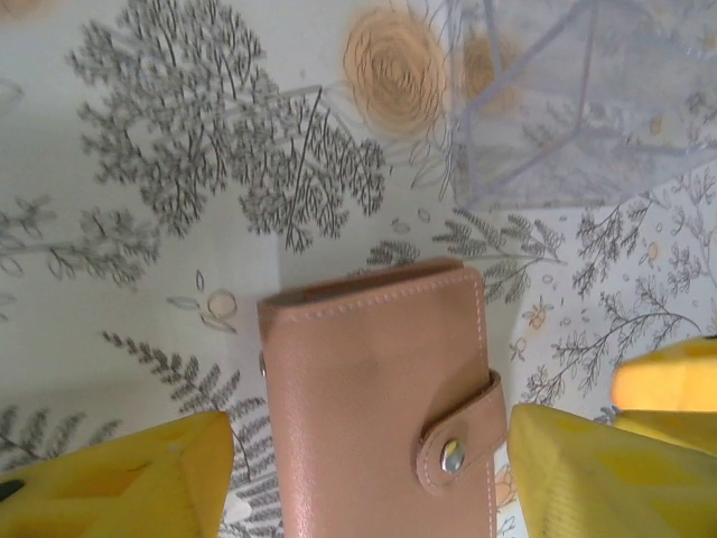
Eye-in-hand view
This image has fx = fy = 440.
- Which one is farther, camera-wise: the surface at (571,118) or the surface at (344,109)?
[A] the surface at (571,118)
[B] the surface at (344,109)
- A
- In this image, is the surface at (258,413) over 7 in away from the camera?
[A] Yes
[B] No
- B
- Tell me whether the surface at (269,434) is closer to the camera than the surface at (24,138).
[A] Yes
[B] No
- B
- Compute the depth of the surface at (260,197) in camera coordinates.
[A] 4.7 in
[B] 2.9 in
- A
